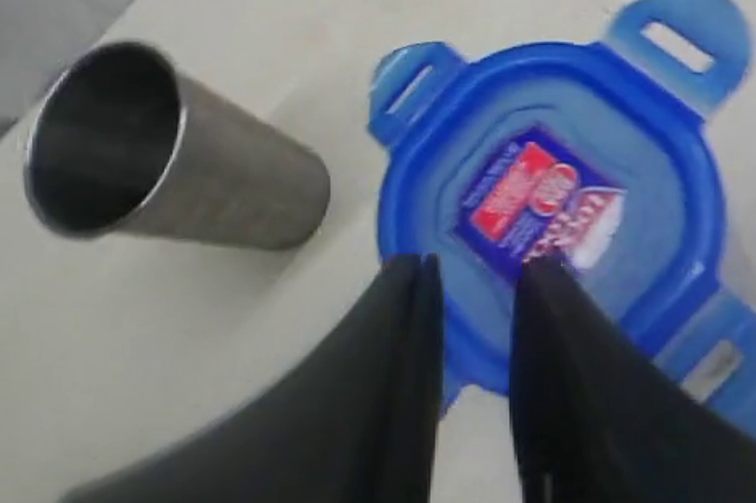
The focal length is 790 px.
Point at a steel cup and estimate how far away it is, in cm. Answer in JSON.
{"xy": [170, 168], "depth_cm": 30.7}
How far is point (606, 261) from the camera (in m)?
0.18
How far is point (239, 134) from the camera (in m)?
0.35
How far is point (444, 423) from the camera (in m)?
0.36
